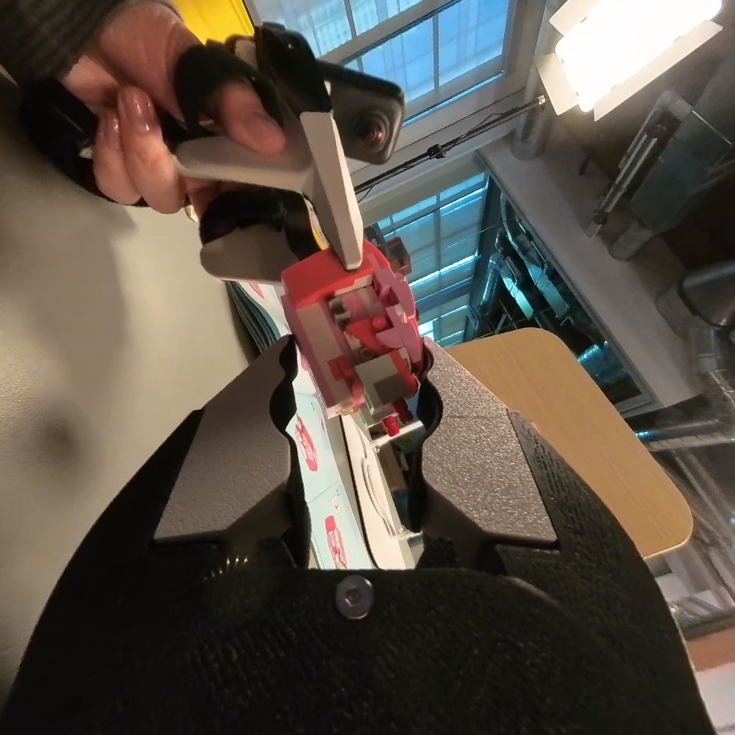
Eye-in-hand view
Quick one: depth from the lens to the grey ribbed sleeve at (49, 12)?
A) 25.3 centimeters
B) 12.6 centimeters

B) 12.6 centimeters

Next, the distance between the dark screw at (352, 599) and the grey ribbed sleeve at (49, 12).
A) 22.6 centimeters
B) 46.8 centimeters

A) 22.6 centimeters

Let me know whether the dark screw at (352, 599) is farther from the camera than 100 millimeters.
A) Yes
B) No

B) No

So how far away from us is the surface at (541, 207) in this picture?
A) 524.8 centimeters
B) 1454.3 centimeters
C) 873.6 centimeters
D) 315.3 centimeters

D) 315.3 centimeters

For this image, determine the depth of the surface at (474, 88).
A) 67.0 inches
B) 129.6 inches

B) 129.6 inches

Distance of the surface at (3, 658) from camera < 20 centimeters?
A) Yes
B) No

A) Yes

